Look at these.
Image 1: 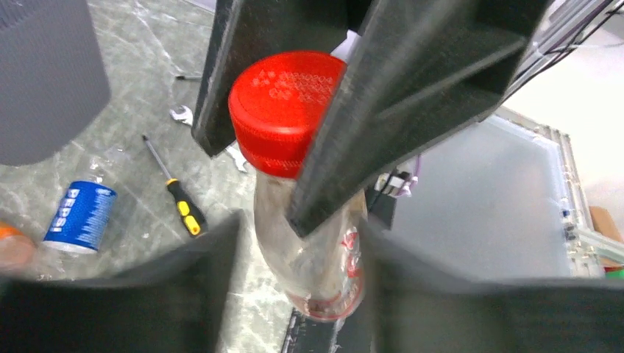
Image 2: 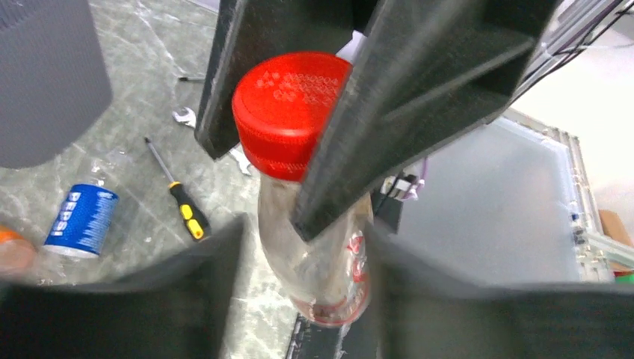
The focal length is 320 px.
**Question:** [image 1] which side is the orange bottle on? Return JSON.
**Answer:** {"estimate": "left"}

